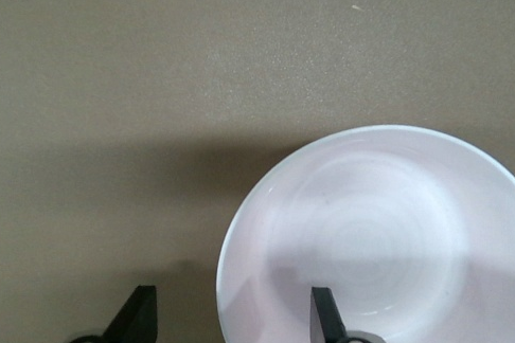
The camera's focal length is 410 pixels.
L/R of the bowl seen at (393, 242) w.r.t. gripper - right
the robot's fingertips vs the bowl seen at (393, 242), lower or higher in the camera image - lower
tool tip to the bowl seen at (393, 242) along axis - 0.024 metres
